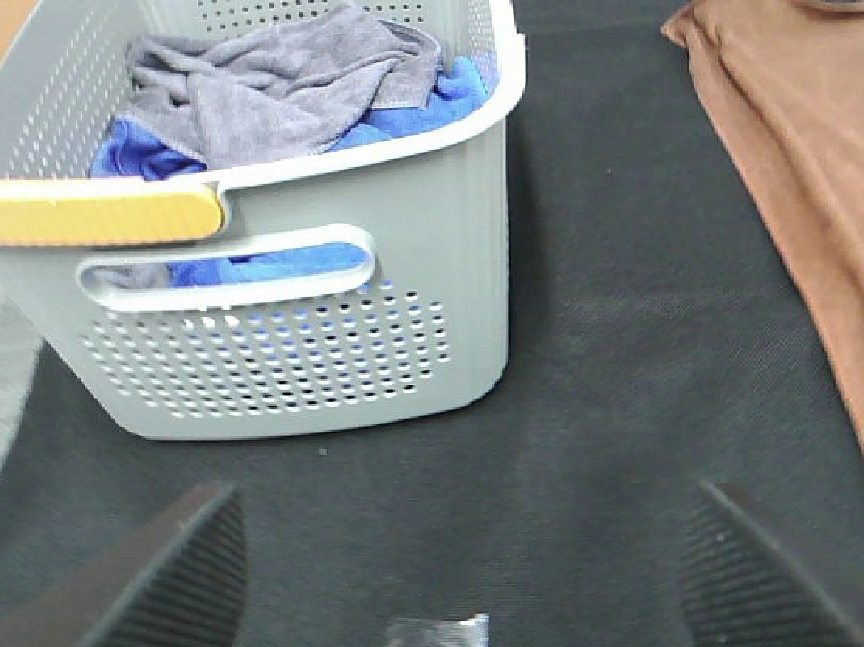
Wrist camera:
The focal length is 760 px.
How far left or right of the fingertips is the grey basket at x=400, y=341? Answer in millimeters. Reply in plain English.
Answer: The lateral shift required before the jaws line up with the grey basket at x=400, y=341 is 28 millimeters left.
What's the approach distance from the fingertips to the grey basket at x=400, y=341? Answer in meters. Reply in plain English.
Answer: Counting only the direction the gripper points, the grey basket at x=400, y=341 is ahead of the jaw tips by 0.245 meters.
